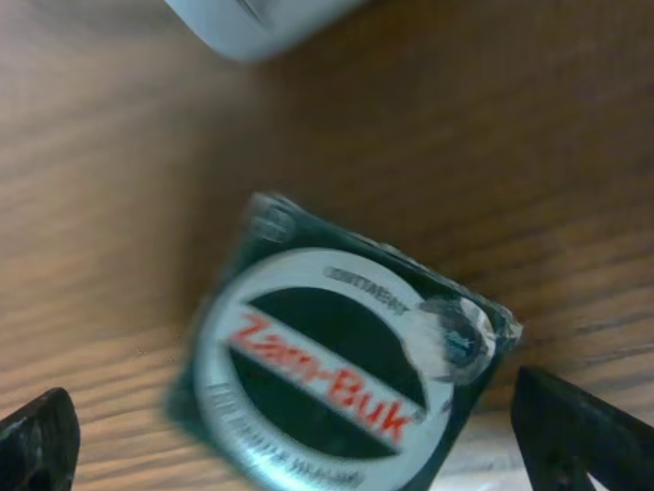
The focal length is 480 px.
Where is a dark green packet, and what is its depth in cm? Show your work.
Pixel: (349, 351)
Endpoints: (203, 302), (455, 438)
Size in the image = sqrt((455 - 203)^2 + (438 - 302)^2) = 286 px
Real size ≈ 6.3 cm
Depth = focal length * real size / size in the image = 480 * 6.3 / 286 = 10.6 cm
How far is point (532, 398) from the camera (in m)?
0.08
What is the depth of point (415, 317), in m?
0.10
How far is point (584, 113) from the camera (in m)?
0.11
